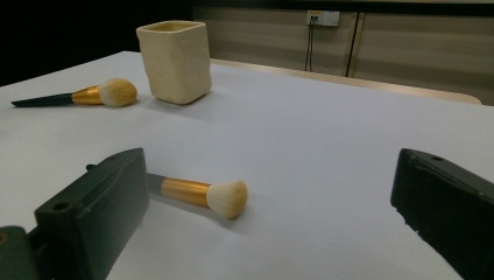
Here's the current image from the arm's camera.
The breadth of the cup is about 10 cm.
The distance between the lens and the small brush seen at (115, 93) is 38 cm.
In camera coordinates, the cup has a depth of 34 cm.
